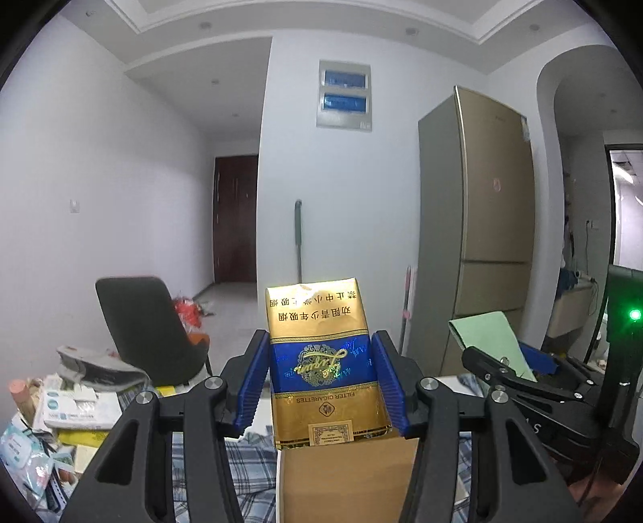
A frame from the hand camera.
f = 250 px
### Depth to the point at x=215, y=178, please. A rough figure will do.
369 cm

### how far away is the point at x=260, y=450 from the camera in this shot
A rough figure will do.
30 cm

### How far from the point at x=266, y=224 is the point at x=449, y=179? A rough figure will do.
99 cm

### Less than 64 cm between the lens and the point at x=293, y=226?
No

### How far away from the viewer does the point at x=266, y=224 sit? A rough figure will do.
133 cm

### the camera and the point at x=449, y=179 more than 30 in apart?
Yes

